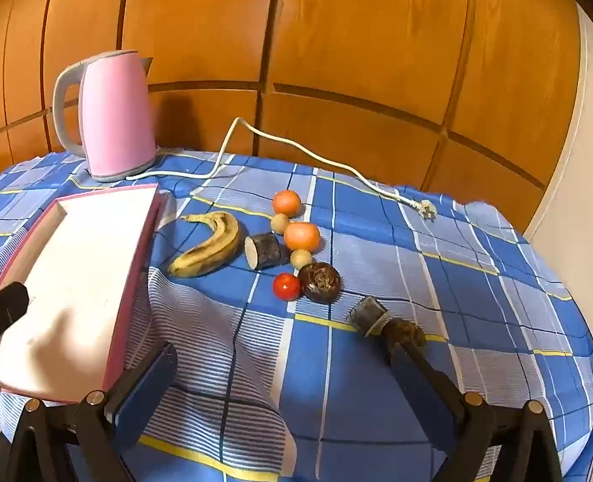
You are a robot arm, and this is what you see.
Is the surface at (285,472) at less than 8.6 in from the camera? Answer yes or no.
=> yes
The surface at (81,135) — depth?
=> 12.9 in
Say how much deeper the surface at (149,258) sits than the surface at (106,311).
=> 2.3 in
